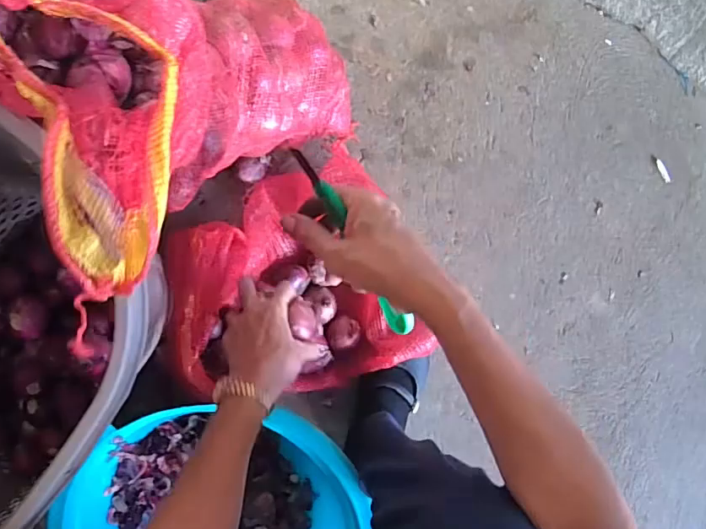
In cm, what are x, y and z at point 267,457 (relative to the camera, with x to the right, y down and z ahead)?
(-11.5, 26.4, 67.3)

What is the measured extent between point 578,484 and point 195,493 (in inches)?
10.25

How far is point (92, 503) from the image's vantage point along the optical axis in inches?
21.36

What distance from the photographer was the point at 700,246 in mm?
874

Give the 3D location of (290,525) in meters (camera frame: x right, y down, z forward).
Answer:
(-0.080, 0.364, 0.662)

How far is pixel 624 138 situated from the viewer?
850 millimetres

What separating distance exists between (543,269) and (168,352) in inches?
22.71

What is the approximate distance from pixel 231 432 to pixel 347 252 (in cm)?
17.1

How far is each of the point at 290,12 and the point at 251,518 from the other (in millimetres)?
656

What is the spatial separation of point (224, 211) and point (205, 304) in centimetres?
14.6

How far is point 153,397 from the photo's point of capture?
0.68 m

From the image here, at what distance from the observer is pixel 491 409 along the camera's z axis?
1.048ft

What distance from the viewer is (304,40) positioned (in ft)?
1.92

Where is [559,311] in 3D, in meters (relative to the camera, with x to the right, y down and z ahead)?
(0.332, 0.064, 0.791)

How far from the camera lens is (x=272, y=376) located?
1.501 feet

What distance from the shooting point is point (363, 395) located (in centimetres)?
69.3

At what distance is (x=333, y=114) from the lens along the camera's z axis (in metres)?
0.68
